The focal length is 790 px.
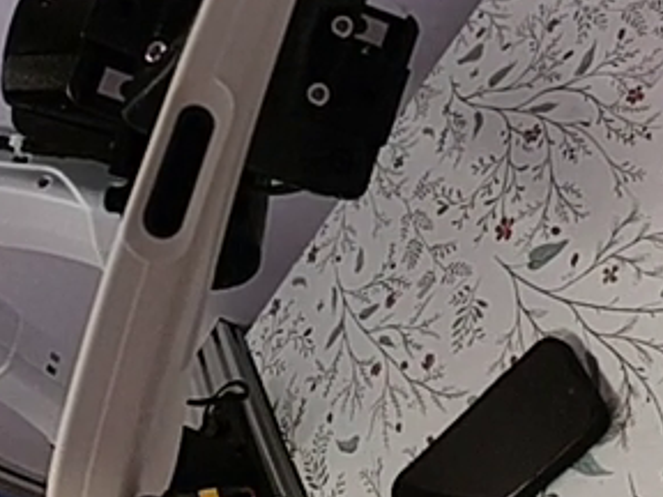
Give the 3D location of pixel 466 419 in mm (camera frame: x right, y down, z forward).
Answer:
(78, 103, 458)

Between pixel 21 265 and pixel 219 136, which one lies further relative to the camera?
pixel 21 265

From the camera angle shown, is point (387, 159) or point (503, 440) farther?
point (387, 159)

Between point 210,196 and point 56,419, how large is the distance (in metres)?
0.467

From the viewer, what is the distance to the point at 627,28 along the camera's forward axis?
0.507 m

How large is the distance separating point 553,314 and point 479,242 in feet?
0.340

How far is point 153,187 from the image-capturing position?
0.105 m

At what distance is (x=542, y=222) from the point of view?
19.62 inches

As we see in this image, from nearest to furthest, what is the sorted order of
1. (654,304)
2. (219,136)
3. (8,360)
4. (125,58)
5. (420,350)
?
(219,136), (125,58), (654,304), (8,360), (420,350)

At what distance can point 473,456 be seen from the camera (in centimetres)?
44.0

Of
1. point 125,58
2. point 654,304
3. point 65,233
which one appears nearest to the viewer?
point 125,58

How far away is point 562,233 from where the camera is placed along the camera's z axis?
478 mm

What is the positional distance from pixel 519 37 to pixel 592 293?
0.270 m

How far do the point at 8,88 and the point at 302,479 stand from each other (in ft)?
1.278

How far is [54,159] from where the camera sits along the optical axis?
35.3cm

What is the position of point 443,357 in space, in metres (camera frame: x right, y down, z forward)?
(0.074, 0.074, 0.521)

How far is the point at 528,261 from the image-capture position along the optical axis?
1.617ft

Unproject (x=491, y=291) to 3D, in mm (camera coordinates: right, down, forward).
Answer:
(104, 29, 510)

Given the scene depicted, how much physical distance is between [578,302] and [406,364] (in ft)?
0.492

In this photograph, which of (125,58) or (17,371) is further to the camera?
(17,371)

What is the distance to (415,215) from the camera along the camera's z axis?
0.625 metres

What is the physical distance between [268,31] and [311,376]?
550mm

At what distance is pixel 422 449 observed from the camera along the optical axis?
495 millimetres
